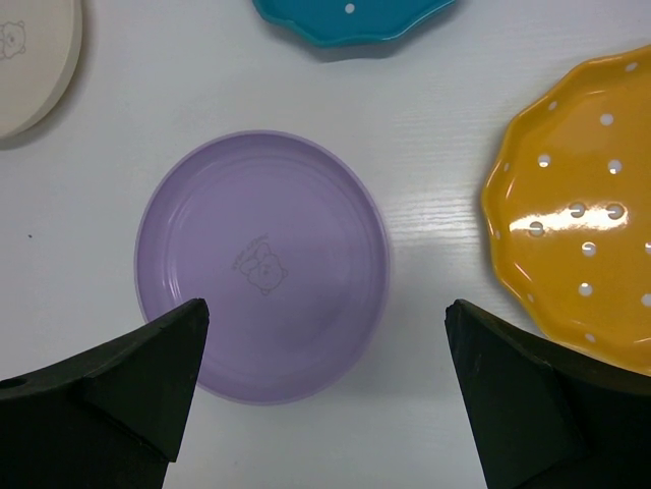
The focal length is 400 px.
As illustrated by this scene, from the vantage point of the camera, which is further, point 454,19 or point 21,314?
point 21,314

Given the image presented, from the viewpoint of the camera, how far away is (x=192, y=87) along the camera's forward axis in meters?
0.327

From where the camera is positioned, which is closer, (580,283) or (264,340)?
(580,283)

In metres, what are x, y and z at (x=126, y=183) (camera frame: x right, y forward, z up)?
(-0.177, 0.342, 0.056)

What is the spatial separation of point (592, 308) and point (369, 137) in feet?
0.615

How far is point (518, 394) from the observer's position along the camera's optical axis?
9.3cm

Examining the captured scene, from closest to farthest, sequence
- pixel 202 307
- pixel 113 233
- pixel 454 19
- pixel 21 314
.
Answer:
pixel 202 307 < pixel 454 19 < pixel 113 233 < pixel 21 314

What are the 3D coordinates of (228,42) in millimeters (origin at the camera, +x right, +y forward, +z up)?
(-84, 319, 166)

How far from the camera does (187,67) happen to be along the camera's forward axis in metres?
0.328

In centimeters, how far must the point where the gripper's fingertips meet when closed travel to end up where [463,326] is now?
4.9

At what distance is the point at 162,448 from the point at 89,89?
355 millimetres

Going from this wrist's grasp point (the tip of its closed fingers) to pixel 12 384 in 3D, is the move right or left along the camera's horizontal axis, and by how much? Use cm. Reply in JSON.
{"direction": "left", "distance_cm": 5.8}

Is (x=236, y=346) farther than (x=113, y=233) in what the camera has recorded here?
No

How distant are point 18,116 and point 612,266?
1.615 feet

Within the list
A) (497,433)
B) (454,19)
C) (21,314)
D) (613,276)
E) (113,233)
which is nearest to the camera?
(497,433)

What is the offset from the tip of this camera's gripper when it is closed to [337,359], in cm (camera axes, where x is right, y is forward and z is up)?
(0.6, 14.1, -5.8)

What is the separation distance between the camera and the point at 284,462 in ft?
1.012

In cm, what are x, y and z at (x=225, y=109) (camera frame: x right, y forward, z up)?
(-8.7, 32.0, 11.2)

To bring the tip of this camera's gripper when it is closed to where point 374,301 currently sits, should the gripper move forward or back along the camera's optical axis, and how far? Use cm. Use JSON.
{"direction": "forward", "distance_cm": 13.8}

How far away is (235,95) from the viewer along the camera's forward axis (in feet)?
1.045

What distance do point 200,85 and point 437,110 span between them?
0.191 meters

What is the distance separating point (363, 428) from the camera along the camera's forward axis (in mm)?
294

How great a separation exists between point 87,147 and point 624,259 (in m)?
0.424

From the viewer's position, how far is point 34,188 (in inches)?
14.37

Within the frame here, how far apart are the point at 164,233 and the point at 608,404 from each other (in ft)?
1.028

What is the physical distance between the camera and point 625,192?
0.249 metres

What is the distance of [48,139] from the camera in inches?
14.21
